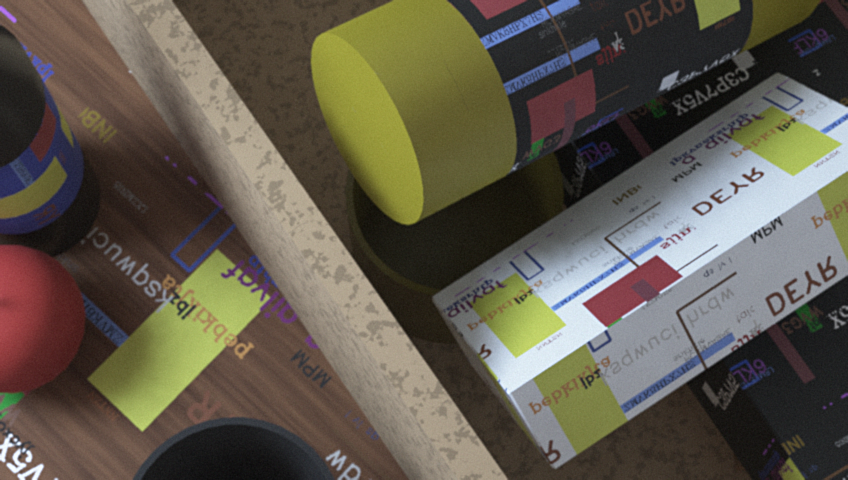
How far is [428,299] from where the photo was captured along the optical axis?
0.658 m

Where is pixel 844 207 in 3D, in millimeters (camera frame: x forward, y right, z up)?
(570, 151, 12)

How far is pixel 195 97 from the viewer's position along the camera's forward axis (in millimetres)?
583

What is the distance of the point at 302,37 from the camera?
772 millimetres

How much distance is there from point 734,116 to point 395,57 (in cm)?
16.1

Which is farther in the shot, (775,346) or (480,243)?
(480,243)

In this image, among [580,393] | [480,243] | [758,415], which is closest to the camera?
[580,393]

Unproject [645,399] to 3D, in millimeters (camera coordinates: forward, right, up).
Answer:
(573, 80, -58)

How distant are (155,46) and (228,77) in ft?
0.550

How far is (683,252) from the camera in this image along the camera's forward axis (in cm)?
57.3

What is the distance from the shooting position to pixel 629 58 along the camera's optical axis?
0.577 meters

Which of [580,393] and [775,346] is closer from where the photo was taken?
[580,393]

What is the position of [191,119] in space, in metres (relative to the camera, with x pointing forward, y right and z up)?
(0.639, -0.094, 0.048)

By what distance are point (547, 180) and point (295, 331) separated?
139mm

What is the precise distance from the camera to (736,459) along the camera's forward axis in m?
0.704

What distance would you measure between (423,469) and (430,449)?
6.6cm

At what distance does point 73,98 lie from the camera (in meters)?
0.766

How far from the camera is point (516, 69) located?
0.556 metres

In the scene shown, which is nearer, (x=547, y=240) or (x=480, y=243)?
(x=547, y=240)

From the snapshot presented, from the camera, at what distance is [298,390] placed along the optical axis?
0.723 metres

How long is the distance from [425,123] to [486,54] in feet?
0.111

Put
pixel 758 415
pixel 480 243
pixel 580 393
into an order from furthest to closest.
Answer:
1. pixel 480 243
2. pixel 758 415
3. pixel 580 393

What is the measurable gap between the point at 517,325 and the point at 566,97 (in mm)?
86
